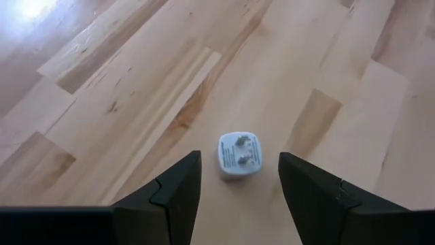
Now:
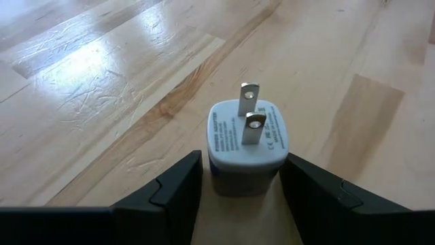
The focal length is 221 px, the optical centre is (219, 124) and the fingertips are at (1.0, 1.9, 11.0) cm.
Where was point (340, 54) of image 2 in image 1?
[306, 69]
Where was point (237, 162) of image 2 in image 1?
[235, 173]
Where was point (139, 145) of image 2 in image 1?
[169, 149]
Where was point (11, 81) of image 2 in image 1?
[60, 98]
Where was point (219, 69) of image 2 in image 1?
[218, 83]
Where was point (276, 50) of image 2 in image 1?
[260, 64]
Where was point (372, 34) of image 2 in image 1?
[333, 48]
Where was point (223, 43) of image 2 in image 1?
[220, 58]
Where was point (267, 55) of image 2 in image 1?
[253, 69]
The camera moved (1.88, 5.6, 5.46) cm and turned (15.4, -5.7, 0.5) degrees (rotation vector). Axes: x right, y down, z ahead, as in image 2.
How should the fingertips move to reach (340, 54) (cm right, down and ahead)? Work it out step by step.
In image 1: (306, 69)
Lens distortion: small
Without the rotation = (306, 69) rotated by (-15.4, 5.7, -0.5) degrees = (329, 128)
Parallax in y = 128 - 54 = 74 px
Pixels from centre = 128 - 124 = 4 px
Depth = (focal length * move down - pixels from centre * move ahead) / parallax = (221 * 5.6 - 4 * 5.46) / 74 = (1237.6 - 21.84) / 74 = 1215.76 / 74 = 16.4 cm
Right of the camera = (x - centre x) * depth / focal length = (340 - 219) * 16.4 / 221 = 9.0 cm
Down from the camera = (y - centre y) * depth / focal length = (54 - 124) * 16.4 / 221 = -5.2 cm
Offset = (right, down, depth) - fingertips = (9.0, -5.2, 16.4) - (1.0, 1.9, 11.0) = (8.0, -7.1, 5.4) cm
Is that point where the fingertips would close? no
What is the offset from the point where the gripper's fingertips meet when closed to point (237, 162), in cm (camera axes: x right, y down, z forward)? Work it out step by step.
In image 1: (235, 173)
Lens distortion: small
Without the rotation = (235, 173) rotated by (-15.4, 5.7, -0.5) degrees = (261, 242)
Parallax in y = 242 - 162 = 80 px
Pixels from centre = 242 - 124 = 118 px
Depth = (focal length * move down - pixels from centre * move ahead) / parallax = (221 * 5.6 - 118 * 5.46) / 80 = (1237.6 - 644.28) / 80 = 593.32 / 80 = 7.4 cm
Right of the camera = (x - centre x) * depth / focal length = (237 - 219) * 7.4 / 221 = 0.6 cm
Down from the camera = (y - centre y) * depth / focal length = (162 - 124) * 7.4 / 221 = 1.3 cm
Offset = (right, down, depth) - fingertips = (0.6, 1.3, 7.4) - (1.0, 1.9, 11.0) = (-0.4, -0.6, -3.6) cm
Is that point where the fingertips would close? maybe
